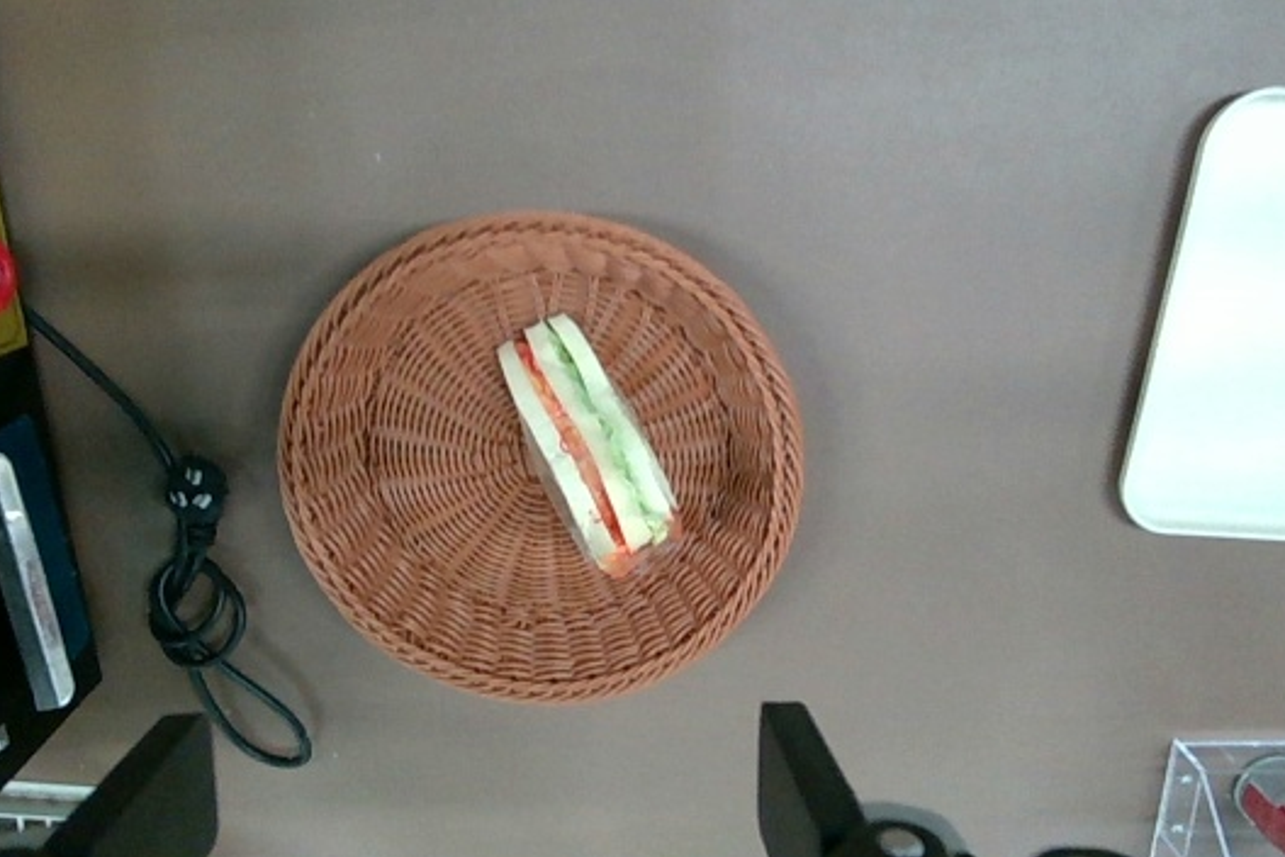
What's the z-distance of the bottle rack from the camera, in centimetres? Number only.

65.6

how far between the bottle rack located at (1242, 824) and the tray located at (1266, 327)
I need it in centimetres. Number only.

35.8

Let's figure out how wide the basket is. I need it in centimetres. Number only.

29.1

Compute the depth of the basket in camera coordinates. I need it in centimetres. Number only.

57.5

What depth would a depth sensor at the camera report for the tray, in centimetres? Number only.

55.5

